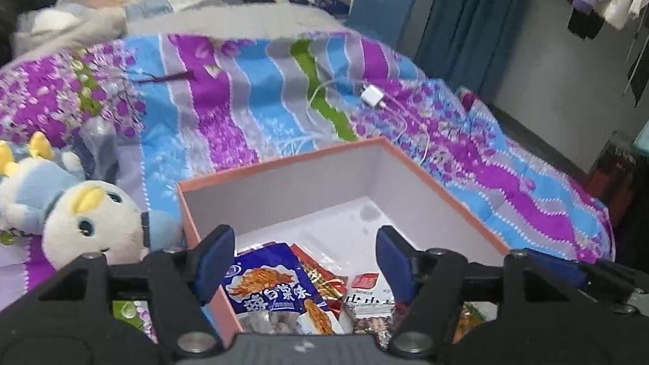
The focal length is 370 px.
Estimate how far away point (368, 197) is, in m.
0.603
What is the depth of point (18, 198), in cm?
34.6
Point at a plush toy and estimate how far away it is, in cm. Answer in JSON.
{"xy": [78, 215], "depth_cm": 34.8}
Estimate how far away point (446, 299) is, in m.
0.075
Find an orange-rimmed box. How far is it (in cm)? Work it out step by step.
Location: (327, 202)
Edge pixels: (337, 145), (347, 275)
Size in the image = √((347 − 337)² + (275 − 145)²) = 130 px
Physical size ≈ 18.1 cm
Depth = focal length × physical size / size in the image = 370 × 18.1 / 130 = 51.5 cm
